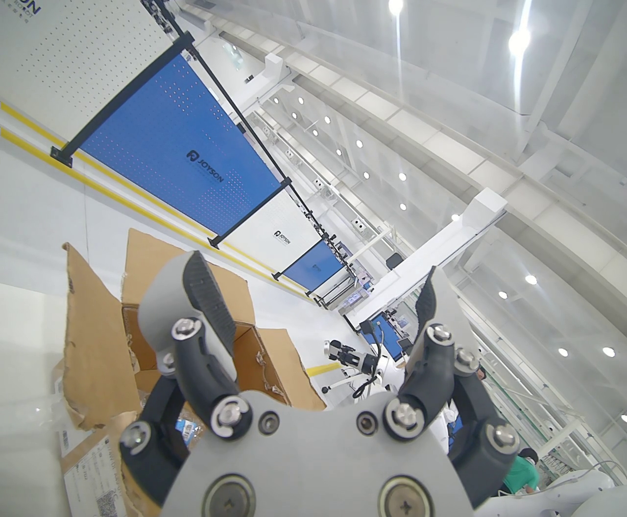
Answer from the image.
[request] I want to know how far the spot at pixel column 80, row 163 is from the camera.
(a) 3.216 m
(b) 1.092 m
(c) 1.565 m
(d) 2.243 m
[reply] (c)
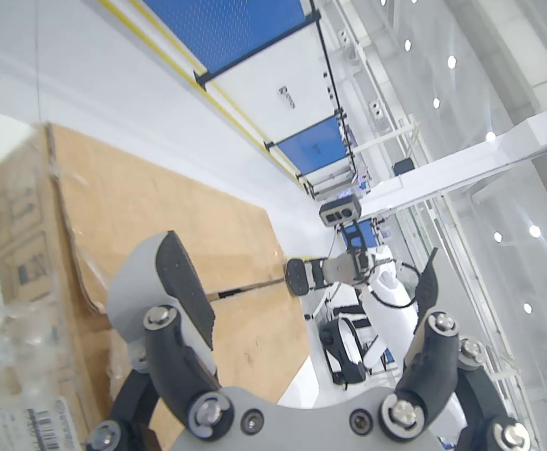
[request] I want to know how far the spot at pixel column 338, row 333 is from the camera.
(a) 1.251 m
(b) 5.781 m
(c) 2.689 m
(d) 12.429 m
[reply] (c)
